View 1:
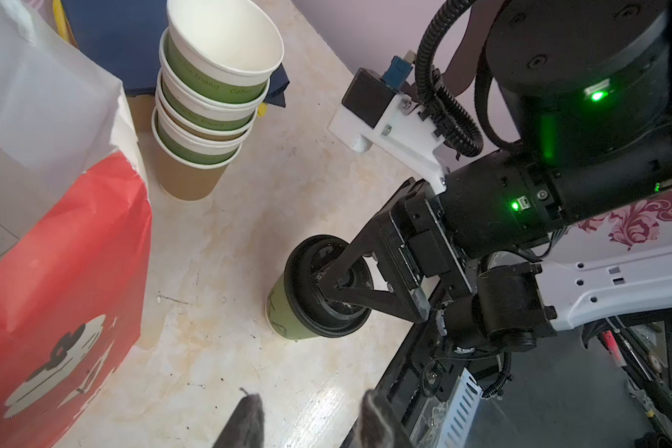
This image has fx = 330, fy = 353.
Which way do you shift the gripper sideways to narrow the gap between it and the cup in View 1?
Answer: Left.
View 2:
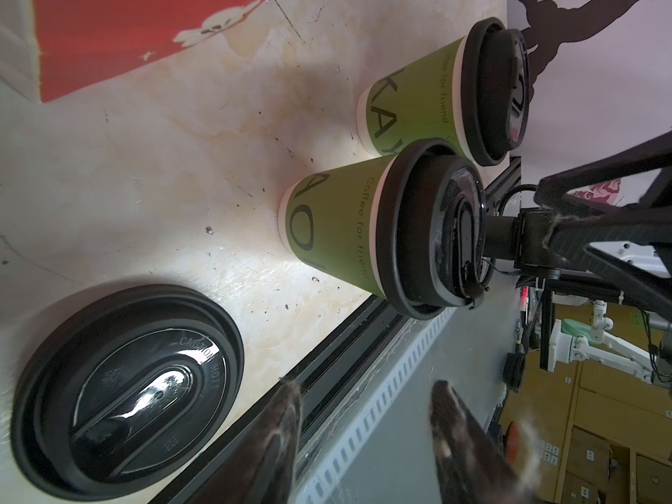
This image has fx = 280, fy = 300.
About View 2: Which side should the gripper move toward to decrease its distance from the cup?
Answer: Right.
